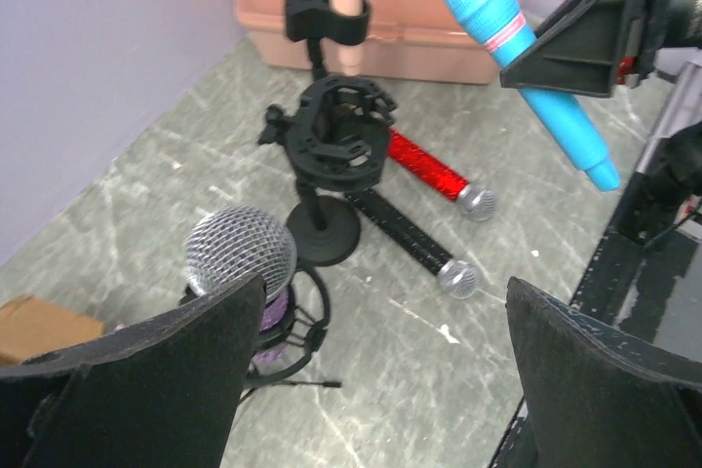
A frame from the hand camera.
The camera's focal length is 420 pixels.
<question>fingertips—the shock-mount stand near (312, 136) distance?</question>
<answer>22.6 centimetres</answer>
